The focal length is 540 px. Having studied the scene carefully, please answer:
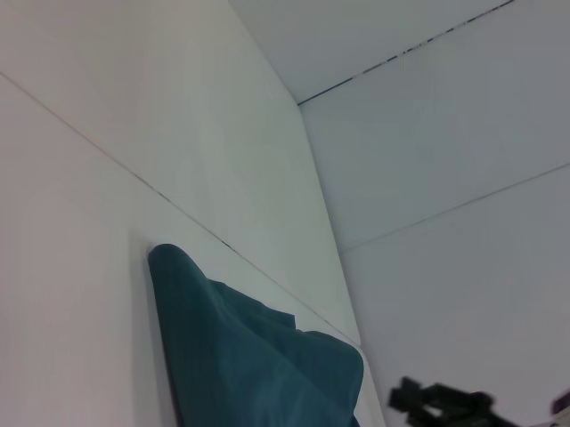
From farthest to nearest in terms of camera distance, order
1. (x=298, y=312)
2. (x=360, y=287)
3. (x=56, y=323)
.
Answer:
(x=360, y=287)
(x=298, y=312)
(x=56, y=323)

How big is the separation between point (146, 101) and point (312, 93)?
72.2 centimetres

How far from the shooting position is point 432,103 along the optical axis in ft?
3.51

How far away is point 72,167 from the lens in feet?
1.23

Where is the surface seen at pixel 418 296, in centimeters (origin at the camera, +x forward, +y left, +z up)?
(94.1, -24.0, -13.8)

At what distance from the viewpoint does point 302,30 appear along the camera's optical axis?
105.4 cm

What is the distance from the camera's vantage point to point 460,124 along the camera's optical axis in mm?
1029

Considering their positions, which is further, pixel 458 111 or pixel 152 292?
pixel 458 111

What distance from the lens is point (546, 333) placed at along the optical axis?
0.83 meters

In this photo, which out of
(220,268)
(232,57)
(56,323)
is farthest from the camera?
(232,57)

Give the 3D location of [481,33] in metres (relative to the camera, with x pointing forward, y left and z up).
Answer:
(1.081, -0.398, 0.364)

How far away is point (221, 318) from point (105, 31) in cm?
28.9

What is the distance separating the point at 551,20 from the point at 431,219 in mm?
441

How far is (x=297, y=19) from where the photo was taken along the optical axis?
40.57 inches

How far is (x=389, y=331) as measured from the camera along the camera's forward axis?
940 millimetres

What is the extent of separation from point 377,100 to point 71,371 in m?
0.95

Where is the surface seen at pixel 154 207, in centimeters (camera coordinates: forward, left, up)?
(45.4, 10.4, 0.8)

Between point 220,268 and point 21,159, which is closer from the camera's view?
point 21,159

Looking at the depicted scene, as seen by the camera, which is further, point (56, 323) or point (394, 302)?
point (394, 302)

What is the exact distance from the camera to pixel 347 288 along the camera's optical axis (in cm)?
100.4

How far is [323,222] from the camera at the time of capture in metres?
1.03

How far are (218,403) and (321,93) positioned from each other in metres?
0.94

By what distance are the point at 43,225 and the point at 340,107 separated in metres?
0.92
